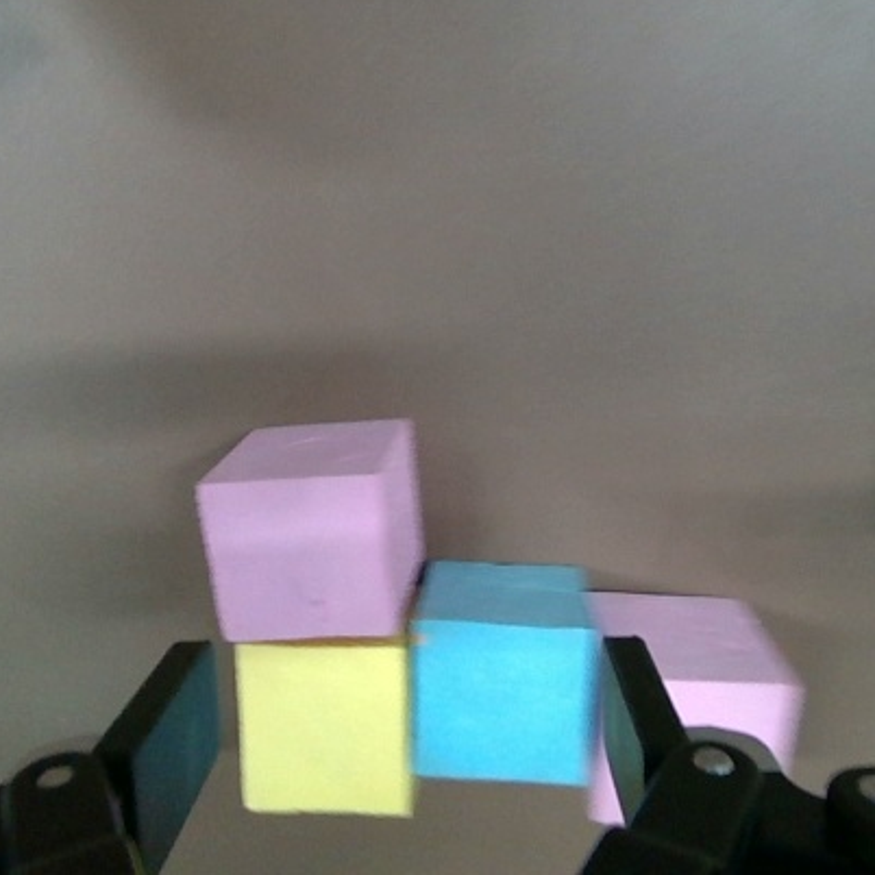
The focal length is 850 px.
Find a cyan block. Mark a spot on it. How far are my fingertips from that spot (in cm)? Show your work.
Where the fingertips would meet: at (410, 662), depth: about 16.4 cm
Cyan block: at (508, 641), depth: about 28.7 cm
Forward = object depth - fingertip depth = 28.7 - 16.4 = 12.3 cm
Right of the fingertips: about 2.5 cm
Down from the fingertips: about 3.7 cm
Total distance = sqrt(forward^2 + right^2 + down^2) = sqrt(12.3^2 + 2.5^2 + 3.7^2) = 13.1 cm
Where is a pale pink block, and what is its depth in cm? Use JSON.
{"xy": [310, 510], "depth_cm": 27.9}
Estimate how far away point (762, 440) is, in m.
0.323
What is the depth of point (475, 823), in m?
0.374
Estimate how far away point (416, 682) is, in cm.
29.2
